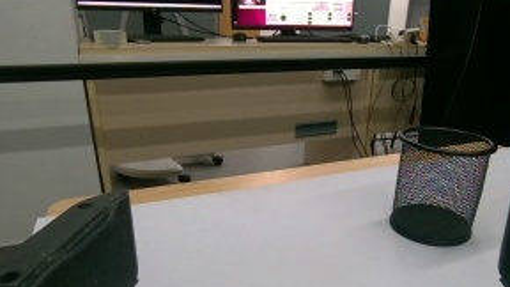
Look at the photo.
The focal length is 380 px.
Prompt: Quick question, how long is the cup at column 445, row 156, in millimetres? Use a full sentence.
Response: The length of the cup at column 445, row 156 is about 124 mm.

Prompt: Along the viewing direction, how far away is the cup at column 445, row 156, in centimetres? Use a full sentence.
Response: The z-distance from the camera to the cup at column 445, row 156 is 33.8 cm.

